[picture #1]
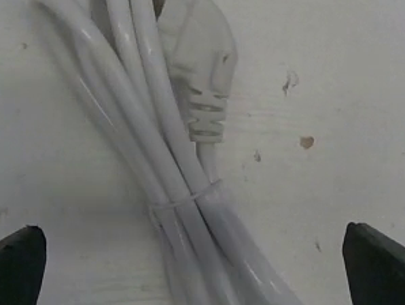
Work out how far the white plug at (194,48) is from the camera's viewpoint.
191 mm
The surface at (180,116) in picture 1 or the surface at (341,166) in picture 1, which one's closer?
The surface at (180,116) in picture 1
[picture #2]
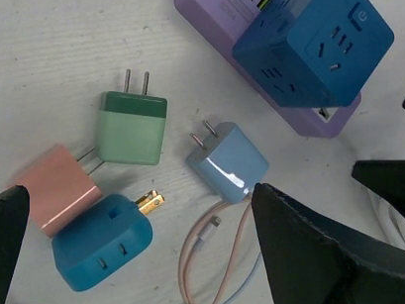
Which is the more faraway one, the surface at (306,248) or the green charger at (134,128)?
The green charger at (134,128)
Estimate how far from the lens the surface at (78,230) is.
232 mm
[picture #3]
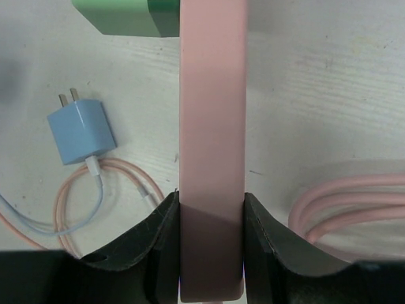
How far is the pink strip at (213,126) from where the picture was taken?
122 mm
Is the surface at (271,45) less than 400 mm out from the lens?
Yes
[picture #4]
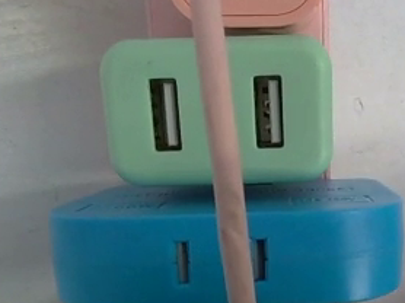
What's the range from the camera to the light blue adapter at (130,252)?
109 mm
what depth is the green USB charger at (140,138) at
112 mm
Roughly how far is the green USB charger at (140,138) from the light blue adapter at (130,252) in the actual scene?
21 mm
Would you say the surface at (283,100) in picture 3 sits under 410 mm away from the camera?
Yes
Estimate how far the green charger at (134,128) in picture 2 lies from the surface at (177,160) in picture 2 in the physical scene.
54 mm
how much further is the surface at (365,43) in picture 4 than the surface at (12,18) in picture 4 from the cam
44 mm
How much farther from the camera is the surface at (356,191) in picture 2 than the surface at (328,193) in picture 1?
120 mm
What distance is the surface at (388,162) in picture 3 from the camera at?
193 mm
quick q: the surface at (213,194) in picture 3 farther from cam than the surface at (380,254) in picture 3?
No
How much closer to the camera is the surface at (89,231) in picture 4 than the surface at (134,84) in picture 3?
143 mm
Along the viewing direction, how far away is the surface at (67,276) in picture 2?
202 mm
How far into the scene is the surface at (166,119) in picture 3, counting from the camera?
245 mm
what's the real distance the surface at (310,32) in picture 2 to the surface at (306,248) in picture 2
146 mm
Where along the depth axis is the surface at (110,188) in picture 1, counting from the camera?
215 mm
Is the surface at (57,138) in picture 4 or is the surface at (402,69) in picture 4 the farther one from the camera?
The surface at (402,69) in picture 4
